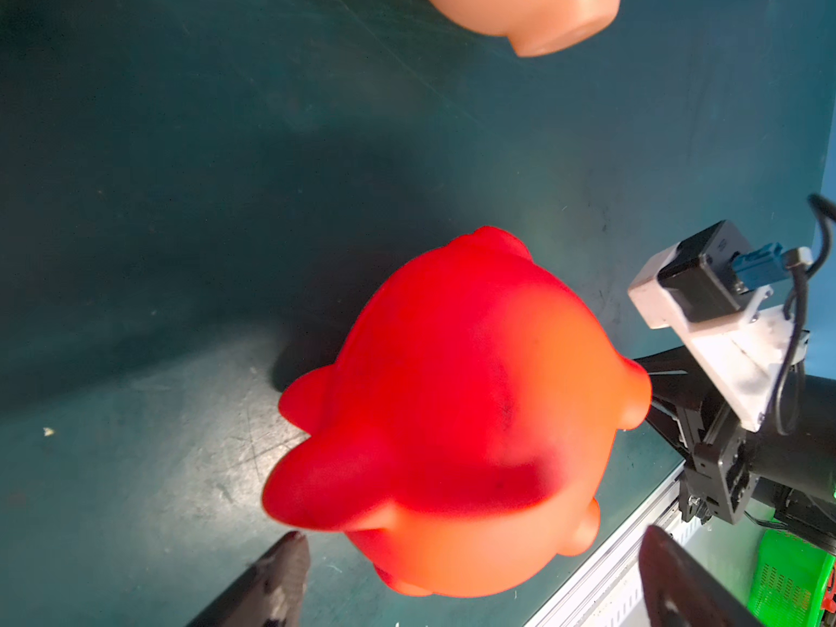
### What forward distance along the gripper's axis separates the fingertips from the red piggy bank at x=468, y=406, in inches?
0.3in

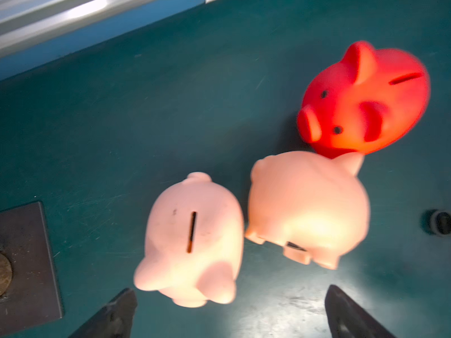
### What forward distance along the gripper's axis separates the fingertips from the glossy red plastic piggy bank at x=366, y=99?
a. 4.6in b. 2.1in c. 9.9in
a

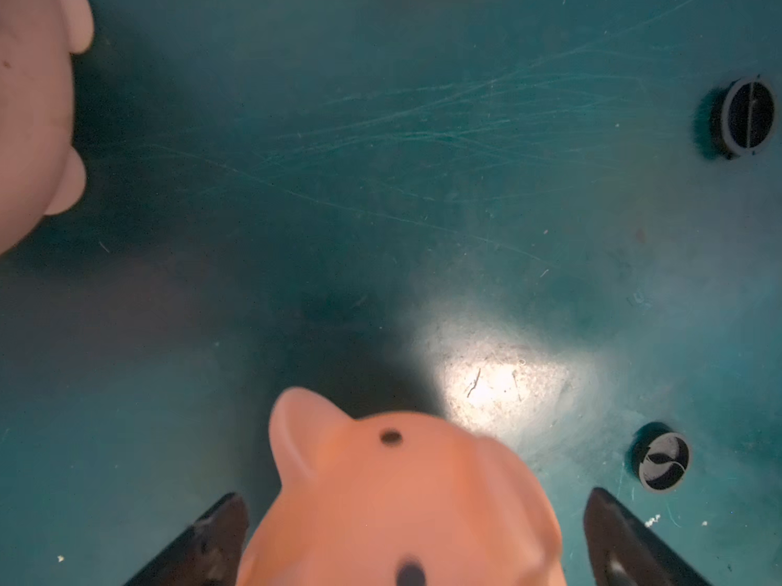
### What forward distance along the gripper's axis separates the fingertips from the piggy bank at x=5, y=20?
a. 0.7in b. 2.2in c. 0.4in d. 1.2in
d

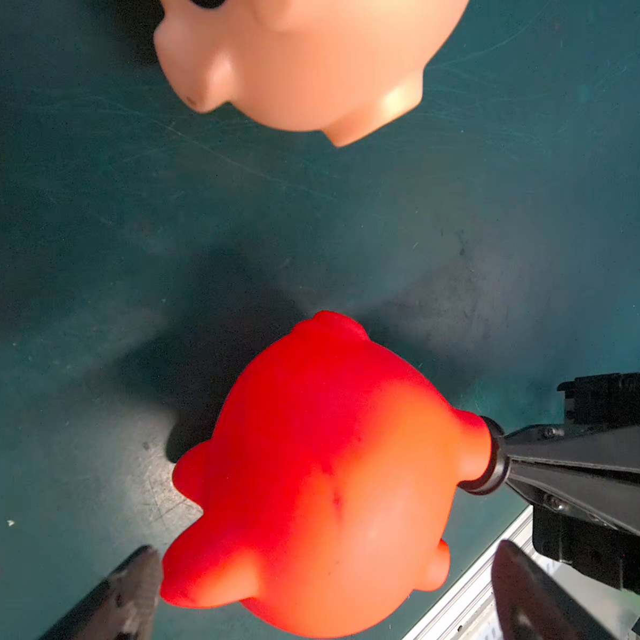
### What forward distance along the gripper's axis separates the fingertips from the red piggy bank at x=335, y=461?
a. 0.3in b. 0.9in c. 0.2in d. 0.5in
b

